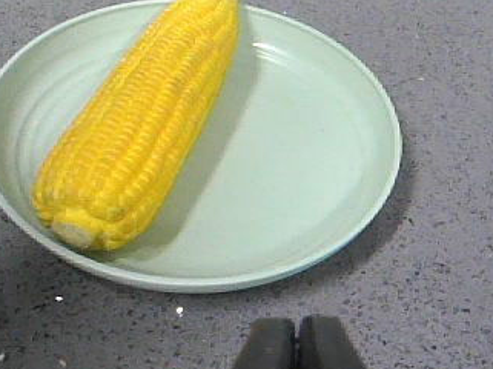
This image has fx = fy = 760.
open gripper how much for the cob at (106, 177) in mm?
47 mm.

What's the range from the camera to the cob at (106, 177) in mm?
303 mm.

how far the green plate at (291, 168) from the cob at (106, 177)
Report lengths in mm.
99 mm.

